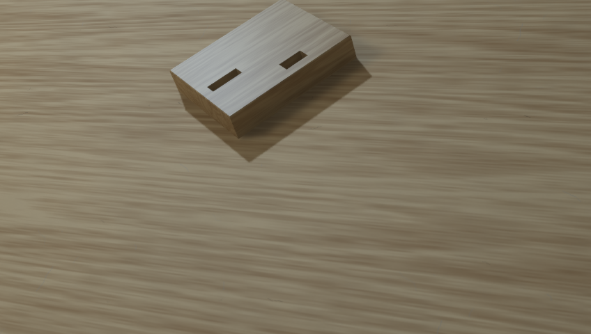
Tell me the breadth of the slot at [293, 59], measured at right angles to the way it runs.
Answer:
Around 0.3 inches
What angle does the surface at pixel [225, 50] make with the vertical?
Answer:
Around 90°
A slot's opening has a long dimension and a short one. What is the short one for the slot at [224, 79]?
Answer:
Around 0.3 inches
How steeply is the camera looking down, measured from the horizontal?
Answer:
Around 42°
